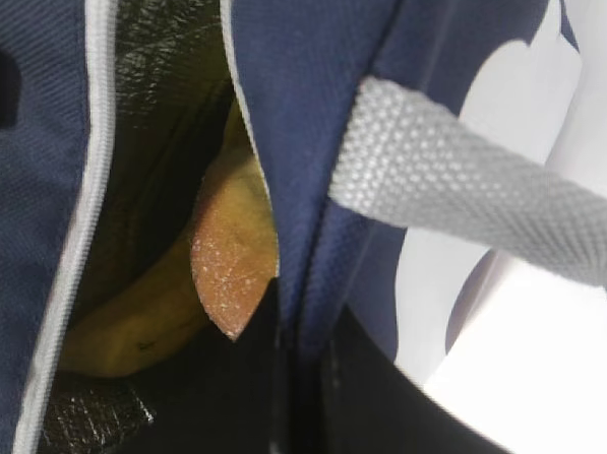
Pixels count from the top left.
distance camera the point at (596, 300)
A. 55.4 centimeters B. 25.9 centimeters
B. 25.9 centimeters
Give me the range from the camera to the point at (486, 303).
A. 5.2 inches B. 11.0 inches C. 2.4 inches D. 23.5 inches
B. 11.0 inches
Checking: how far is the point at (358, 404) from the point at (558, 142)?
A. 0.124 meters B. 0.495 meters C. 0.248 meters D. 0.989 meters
C. 0.248 meters
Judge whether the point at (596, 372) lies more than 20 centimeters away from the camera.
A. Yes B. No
A. Yes
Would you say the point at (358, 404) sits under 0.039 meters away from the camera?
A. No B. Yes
A. No
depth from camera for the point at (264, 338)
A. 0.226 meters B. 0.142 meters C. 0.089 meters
C. 0.089 meters
